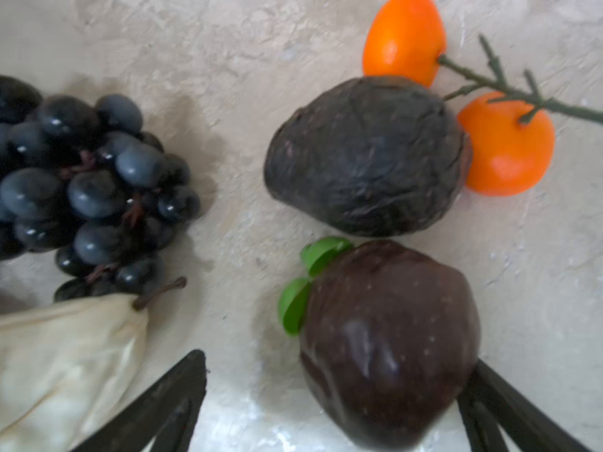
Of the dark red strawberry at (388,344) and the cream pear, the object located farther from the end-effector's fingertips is the cream pear.
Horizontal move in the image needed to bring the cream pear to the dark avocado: right.
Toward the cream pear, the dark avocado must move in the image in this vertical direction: down.
